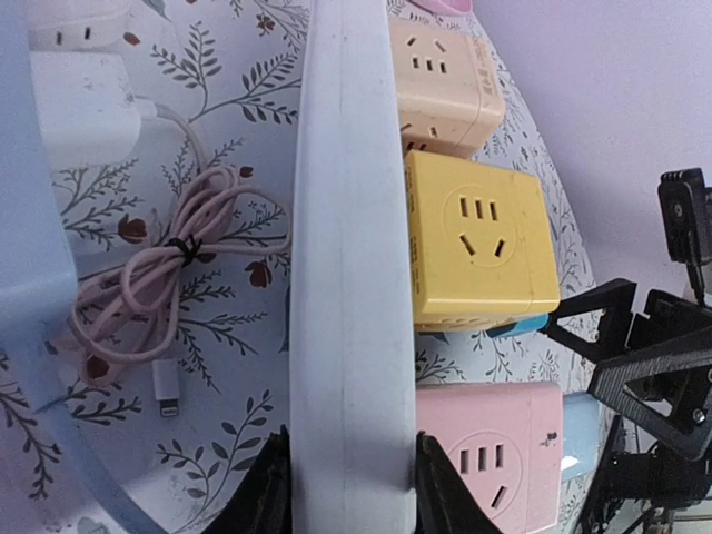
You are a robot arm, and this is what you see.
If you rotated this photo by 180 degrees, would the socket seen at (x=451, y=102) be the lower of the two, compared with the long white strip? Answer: Yes
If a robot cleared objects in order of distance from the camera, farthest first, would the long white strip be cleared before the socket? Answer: No
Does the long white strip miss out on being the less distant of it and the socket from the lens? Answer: No
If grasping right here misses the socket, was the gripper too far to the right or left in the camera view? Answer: Left
